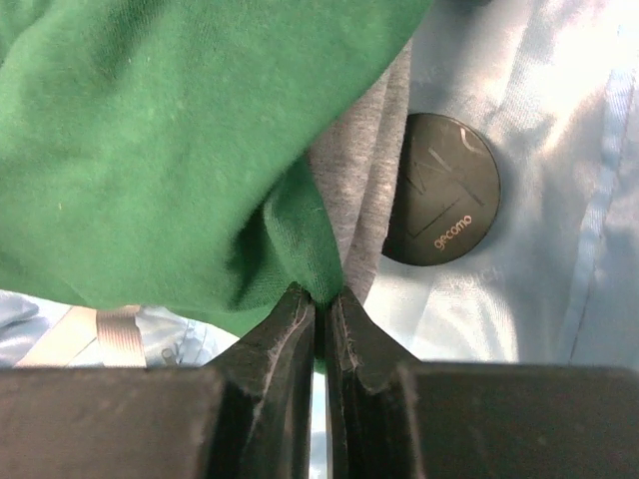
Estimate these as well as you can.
**Depth estimate for pixel (509, 108), please. [cm] No need to be exact.**
18 cm.

**Quick one: depth of pixel (181, 96) (cm)? No need to be exact.**
13 cm.

**Camera distance of pixel (537, 319) (cm)? No need to be exact.**
18 cm.

**How far does pixel (435, 412) lie from the point of view of this shot (cm)? No need to be exact.**
3 cm.

